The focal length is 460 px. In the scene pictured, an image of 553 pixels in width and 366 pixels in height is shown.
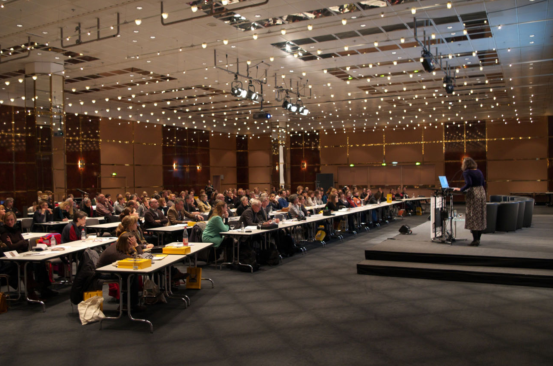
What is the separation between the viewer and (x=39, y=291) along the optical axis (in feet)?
22.4

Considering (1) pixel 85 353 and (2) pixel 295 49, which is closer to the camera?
(1) pixel 85 353

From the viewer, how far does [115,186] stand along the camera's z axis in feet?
70.4

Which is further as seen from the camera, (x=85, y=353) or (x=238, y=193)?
(x=238, y=193)

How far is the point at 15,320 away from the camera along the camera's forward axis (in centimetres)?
579

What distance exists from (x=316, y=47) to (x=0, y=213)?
28.4 ft

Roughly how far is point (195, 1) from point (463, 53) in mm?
8103

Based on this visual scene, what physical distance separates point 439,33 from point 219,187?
64.0 ft

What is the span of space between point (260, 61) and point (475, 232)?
8.14 meters

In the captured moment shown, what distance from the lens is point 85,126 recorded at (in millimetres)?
20155

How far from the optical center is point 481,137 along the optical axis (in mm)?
25884

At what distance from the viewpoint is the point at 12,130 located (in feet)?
57.2

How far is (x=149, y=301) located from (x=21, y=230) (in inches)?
297

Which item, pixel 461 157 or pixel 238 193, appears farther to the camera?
pixel 461 157

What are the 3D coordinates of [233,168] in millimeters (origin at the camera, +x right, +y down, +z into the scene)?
(-2869, -997, 30760)

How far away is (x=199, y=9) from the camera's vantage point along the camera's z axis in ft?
31.6

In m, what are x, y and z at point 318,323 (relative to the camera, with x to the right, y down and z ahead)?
(0.50, 1.69, 5.53)

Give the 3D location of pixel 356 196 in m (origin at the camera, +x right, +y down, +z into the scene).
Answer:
(3.17, 0.54, 18.29)

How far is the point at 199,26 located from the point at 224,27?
1.97ft

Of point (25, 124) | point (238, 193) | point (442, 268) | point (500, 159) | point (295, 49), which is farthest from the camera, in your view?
point (500, 159)

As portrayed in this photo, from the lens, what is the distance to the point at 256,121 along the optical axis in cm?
2750

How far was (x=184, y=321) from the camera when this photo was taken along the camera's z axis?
18.6ft

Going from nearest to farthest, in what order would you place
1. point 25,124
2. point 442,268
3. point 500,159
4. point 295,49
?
point 442,268 < point 295,49 < point 25,124 < point 500,159
